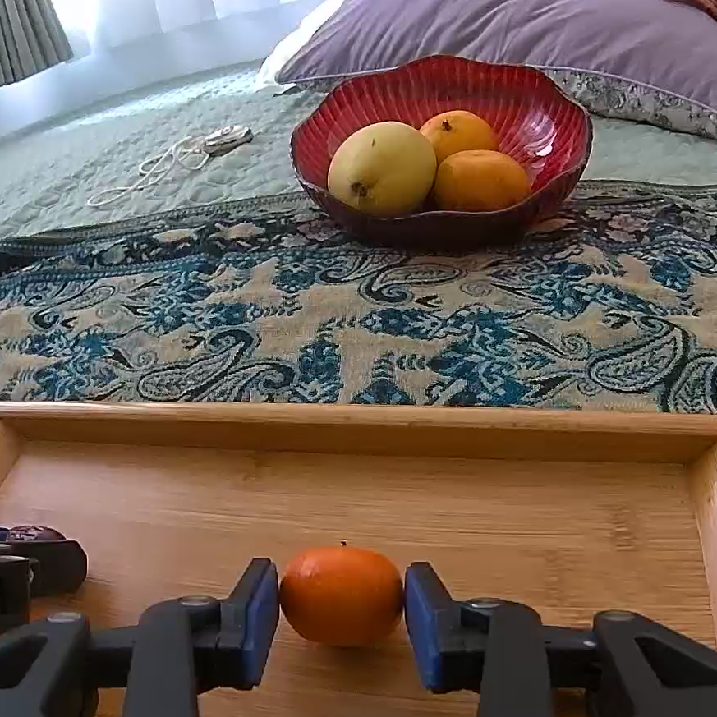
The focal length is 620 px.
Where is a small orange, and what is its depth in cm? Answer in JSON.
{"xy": [342, 596], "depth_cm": 13.6}
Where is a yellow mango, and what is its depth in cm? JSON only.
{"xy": [381, 167], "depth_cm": 36.6}
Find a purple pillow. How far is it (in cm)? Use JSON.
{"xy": [521, 9], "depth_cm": 62.5}
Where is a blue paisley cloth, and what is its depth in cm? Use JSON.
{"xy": [430, 329], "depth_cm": 31.4}
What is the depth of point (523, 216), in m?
0.357
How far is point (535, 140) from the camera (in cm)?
39.8
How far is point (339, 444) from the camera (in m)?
0.237
